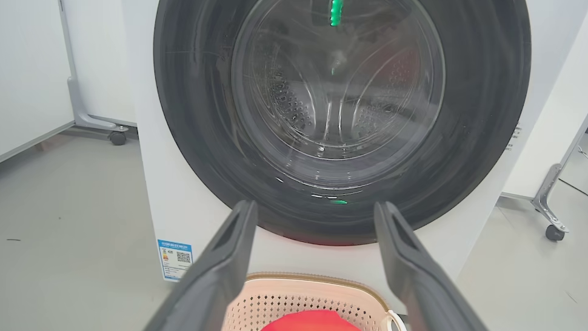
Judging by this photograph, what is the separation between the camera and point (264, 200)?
0.452 metres

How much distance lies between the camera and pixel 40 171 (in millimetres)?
957

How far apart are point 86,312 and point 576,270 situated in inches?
49.82

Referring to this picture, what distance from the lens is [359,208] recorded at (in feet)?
1.431

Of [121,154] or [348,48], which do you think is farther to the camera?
[121,154]

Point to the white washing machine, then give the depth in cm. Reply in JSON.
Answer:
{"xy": [176, 202], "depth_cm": 50.7}

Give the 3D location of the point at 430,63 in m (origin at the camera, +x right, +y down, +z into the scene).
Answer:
(0.175, -0.130, 0.369)

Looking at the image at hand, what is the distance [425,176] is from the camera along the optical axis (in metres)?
0.402

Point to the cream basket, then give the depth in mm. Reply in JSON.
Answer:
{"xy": [308, 305], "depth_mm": 508}

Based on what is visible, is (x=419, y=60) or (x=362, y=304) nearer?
(x=419, y=60)

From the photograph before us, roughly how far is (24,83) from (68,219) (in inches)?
17.70

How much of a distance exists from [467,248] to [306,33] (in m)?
0.431

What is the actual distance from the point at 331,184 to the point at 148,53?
312 mm

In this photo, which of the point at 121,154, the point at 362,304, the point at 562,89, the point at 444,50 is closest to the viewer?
the point at 444,50

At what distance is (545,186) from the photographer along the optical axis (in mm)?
975

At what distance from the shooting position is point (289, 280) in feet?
1.638

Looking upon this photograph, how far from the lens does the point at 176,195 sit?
50.1 cm

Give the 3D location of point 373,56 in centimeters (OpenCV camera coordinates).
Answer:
(10.8, -14.8, 40.0)

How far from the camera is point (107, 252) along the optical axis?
691 mm
